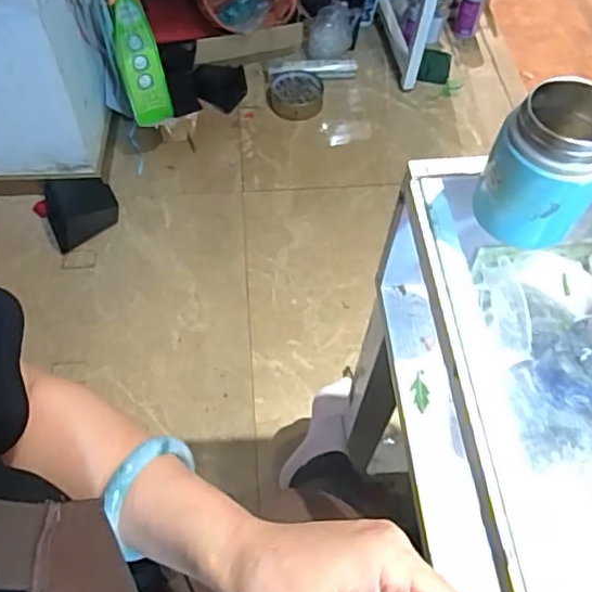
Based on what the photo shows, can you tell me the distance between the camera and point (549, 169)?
37.8 cm

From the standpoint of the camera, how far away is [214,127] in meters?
1.513

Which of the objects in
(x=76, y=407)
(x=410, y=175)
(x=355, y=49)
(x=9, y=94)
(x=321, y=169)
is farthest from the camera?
(x=355, y=49)

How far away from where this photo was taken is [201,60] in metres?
1.527

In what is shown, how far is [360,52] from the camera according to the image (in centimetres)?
161.9

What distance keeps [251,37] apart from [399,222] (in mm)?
1170

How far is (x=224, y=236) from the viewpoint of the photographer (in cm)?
135.3

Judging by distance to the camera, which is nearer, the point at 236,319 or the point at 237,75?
the point at 236,319

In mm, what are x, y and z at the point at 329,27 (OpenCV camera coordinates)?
(88, -716, 1567)

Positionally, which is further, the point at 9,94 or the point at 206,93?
the point at 206,93

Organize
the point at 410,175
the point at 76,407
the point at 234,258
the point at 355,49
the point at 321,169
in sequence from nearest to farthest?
the point at 76,407 < the point at 410,175 < the point at 234,258 < the point at 321,169 < the point at 355,49

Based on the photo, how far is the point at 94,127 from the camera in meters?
1.354

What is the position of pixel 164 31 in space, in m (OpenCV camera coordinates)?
(-0.335, -0.673, 1.469)

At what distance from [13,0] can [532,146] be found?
3.081ft

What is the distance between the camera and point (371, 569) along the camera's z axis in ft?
0.893

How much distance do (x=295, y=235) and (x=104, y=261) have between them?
429 millimetres

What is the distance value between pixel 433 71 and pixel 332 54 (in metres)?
0.278

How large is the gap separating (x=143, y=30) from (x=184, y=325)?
24.61 inches

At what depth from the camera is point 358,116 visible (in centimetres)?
154.9

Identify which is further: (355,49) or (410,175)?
(355,49)

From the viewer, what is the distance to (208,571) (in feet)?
0.983

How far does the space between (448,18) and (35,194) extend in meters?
1.237

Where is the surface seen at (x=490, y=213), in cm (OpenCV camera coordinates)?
(13.9, -6.1, 44.4)
